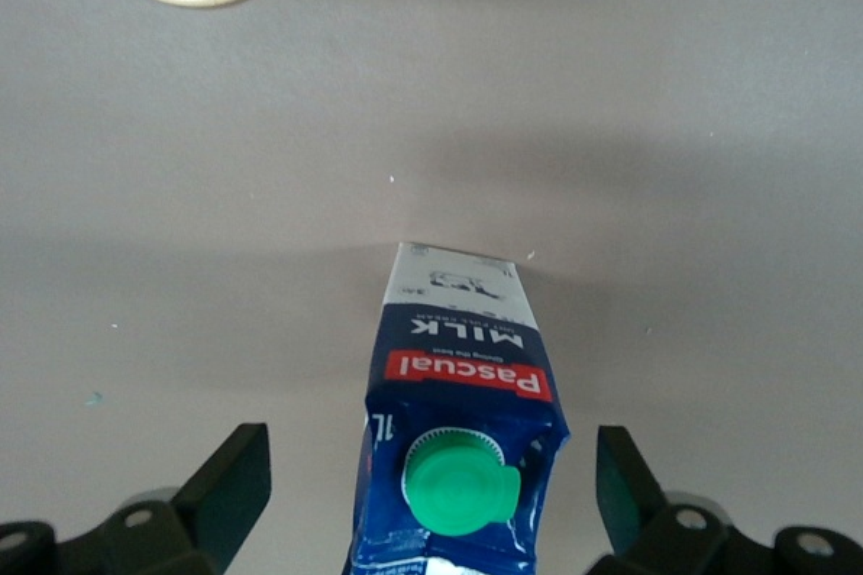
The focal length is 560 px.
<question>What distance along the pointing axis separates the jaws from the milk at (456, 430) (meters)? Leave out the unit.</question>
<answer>0.012</answer>
